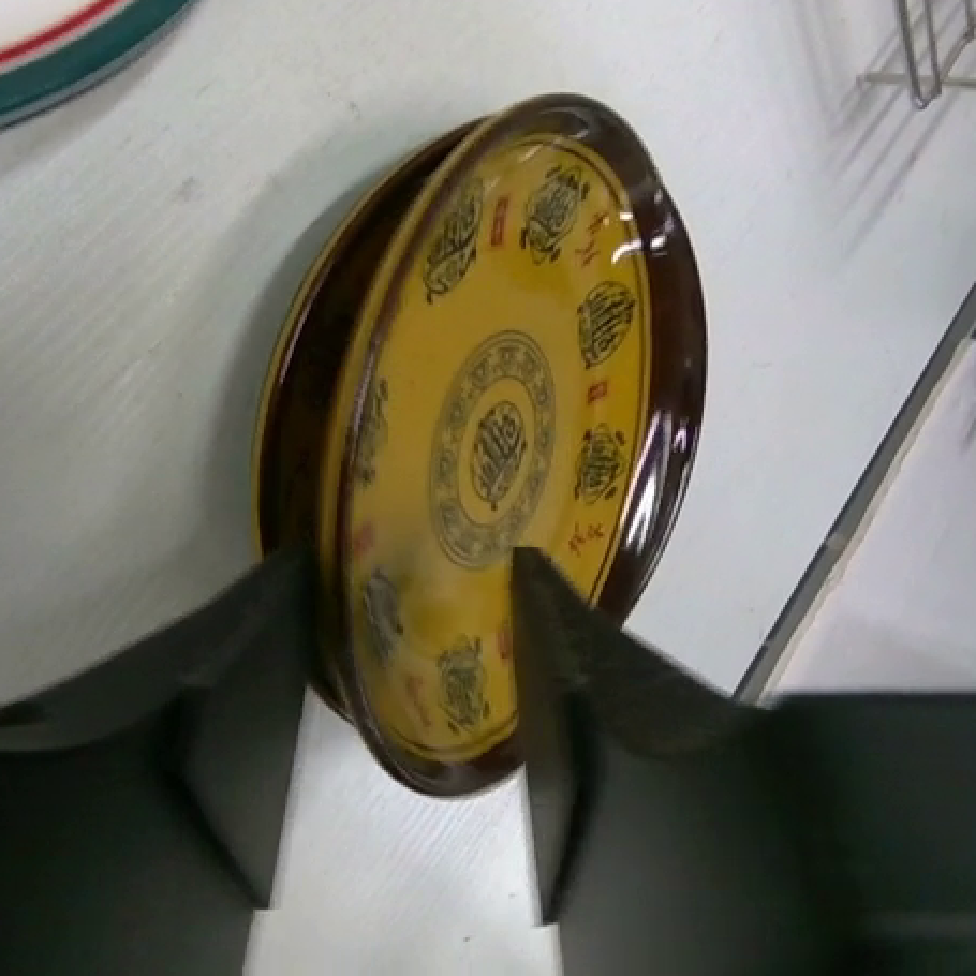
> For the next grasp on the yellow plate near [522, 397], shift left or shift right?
Right
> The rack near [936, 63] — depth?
Approximately 320 millimetres
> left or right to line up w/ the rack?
Right
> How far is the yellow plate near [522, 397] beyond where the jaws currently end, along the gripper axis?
Approximately 60 millimetres
